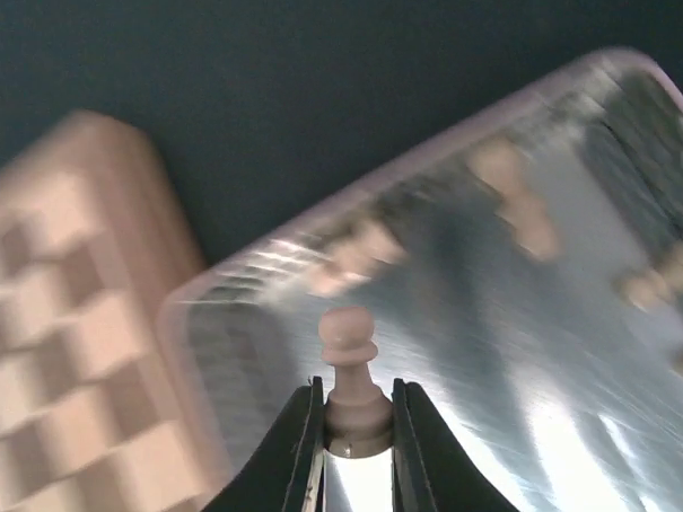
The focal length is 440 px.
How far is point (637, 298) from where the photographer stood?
15.5 cm

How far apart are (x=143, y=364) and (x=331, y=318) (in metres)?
0.137

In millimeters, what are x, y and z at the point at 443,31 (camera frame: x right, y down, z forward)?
(44, -98, 191)

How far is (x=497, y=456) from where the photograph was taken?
16.5cm

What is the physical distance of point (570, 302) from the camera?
0.162 metres

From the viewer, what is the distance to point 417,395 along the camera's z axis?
82 millimetres

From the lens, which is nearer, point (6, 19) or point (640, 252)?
point (640, 252)

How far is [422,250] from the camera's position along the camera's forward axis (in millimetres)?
180

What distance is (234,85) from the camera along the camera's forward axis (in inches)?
8.66

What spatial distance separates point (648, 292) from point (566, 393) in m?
0.046

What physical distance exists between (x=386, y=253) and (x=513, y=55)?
0.325 ft

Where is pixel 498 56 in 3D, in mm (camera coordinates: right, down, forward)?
(66, -83, 183)

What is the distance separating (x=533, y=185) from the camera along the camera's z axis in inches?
6.57

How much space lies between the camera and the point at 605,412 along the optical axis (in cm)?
15.5

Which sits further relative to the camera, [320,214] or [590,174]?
[320,214]

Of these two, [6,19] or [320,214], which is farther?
[6,19]

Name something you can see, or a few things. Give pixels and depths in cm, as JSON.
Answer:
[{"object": "pale pawn", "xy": [351, 371], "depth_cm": 8.6}, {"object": "tray", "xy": [552, 365], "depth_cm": 16.2}]
